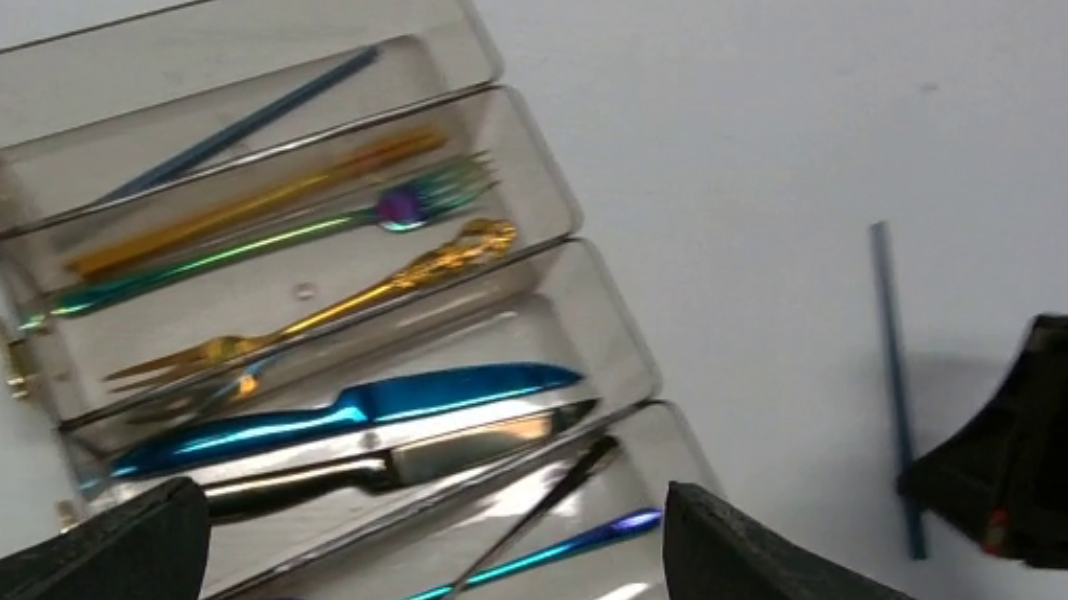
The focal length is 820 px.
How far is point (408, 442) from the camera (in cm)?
37.7
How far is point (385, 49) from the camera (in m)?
0.429
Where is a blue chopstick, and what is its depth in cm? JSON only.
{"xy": [366, 55], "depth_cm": 42.6}
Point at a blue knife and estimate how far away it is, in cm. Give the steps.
Location: (408, 398)
Endpoints: (113, 462), (554, 365)
Apparent size = sqrt((554 - 113)**2 + (462 - 365)**2) = 452 px
Actual size ~ 20.5 cm
Depth = focal length * actual size / apparent size = 820 * 20.5 / 452 = 37.2 cm
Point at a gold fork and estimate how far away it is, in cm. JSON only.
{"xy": [483, 241], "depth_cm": 41.1}
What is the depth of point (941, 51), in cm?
50.3
